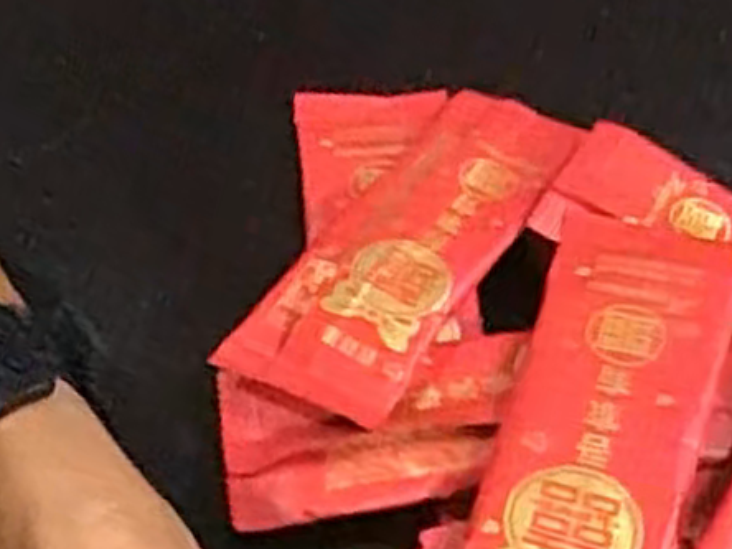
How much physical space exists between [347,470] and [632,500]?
2.72 inches

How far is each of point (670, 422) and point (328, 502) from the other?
0.09 metres

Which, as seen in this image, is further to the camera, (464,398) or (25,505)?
(464,398)

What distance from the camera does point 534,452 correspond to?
30.7cm

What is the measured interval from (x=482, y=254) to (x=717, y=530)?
0.10 metres

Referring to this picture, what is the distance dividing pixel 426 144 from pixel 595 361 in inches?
4.02

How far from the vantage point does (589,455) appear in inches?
12.02

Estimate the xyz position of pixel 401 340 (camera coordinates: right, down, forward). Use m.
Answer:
(0.009, 0.017, 0.332)

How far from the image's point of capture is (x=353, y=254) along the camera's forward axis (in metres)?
0.35

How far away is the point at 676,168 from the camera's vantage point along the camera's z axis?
37.2 centimetres

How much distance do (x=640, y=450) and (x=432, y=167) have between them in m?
0.12

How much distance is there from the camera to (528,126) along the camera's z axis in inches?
15.57

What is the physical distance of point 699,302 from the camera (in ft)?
1.09

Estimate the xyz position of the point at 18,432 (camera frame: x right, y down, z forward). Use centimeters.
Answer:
(-7.1, 3.3, 25.3)

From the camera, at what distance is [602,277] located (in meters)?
0.34

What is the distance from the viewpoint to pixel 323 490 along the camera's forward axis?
31.1 centimetres

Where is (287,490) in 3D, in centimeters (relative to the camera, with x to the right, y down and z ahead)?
(-2.0, 5.4, 31.3)

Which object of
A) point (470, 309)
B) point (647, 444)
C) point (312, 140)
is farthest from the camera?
point (312, 140)

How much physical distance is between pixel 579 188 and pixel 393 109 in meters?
0.07

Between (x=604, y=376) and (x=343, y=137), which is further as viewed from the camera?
(x=343, y=137)

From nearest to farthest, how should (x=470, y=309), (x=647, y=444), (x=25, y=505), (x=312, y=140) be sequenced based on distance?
(x=25, y=505) → (x=647, y=444) → (x=470, y=309) → (x=312, y=140)

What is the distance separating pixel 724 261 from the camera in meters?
0.34
